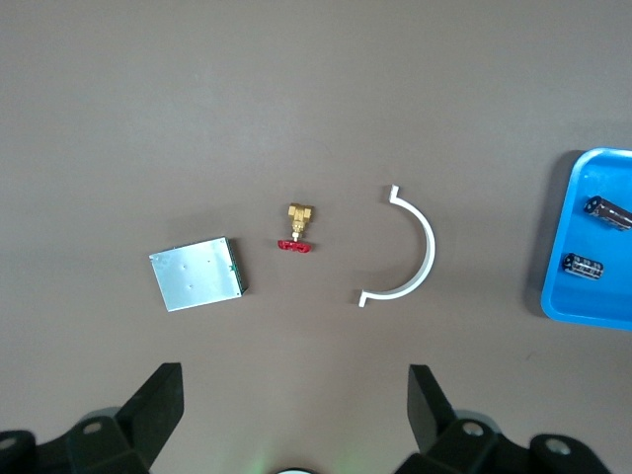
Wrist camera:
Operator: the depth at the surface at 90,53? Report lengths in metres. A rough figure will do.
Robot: Estimated at 0.59 m.
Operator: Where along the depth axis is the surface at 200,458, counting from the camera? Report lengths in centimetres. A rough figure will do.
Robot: It's 72 cm away.
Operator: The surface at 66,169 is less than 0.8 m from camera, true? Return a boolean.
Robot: True
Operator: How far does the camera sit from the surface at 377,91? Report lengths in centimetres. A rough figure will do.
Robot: About 57 cm.
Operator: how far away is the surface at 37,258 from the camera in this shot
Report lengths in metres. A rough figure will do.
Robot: It's 0.66 m away.
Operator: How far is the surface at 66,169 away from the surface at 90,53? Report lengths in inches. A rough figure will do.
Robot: Straight line: 7 in.
